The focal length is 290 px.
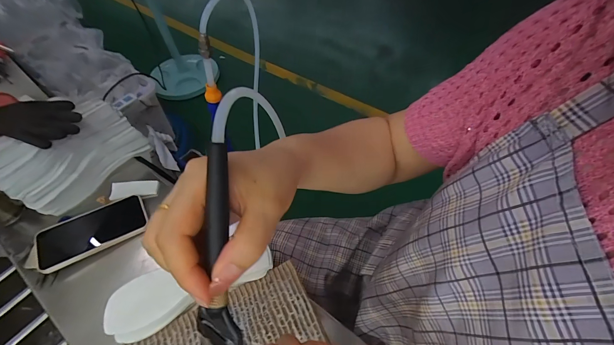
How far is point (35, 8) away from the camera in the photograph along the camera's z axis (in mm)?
1266

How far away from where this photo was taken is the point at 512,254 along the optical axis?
0.693 feet

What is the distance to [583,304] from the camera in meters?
0.172

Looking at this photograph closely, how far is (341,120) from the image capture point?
1835 millimetres

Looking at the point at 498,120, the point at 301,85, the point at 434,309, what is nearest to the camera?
the point at 498,120

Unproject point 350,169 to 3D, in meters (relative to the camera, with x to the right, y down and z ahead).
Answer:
(0.049, -0.003, 0.325)

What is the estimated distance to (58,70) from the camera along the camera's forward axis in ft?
3.838

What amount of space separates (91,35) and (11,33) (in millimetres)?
438

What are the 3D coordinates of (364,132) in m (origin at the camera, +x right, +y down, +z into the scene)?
(0.070, -0.049, 0.349)

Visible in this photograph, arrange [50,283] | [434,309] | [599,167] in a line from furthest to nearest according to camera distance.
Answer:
1. [50,283]
2. [434,309]
3. [599,167]

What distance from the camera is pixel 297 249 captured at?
1.640 ft

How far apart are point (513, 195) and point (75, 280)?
0.582m

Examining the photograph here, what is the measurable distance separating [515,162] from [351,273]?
0.353 metres

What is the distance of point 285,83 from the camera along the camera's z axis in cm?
181.5

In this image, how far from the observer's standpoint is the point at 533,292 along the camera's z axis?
0.625 ft

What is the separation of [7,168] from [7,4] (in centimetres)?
137.2

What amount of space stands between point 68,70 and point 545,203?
62.01 inches

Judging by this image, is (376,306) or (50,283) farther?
(50,283)

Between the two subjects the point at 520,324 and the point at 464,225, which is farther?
the point at 464,225

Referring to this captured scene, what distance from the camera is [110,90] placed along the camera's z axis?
1.175 m

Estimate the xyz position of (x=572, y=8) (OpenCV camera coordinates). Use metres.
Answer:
(0.188, -0.116, 0.202)

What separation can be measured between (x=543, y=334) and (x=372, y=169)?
21.3 centimetres

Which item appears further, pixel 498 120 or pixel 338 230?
pixel 338 230
